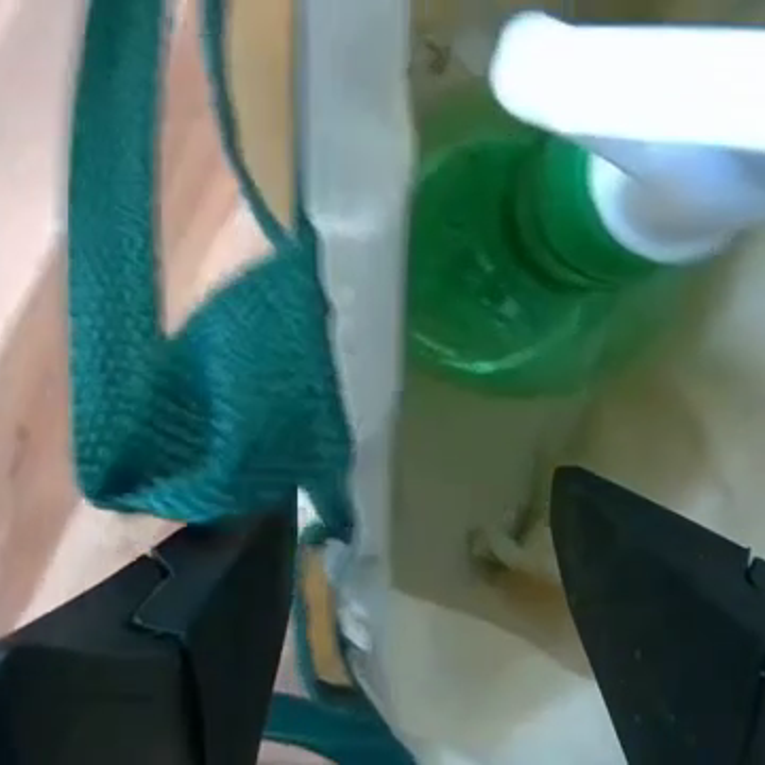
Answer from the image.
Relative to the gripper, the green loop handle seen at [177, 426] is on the left.
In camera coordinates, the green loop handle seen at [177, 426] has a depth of 8.6 cm.
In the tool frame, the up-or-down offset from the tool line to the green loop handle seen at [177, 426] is 2.2 cm up.
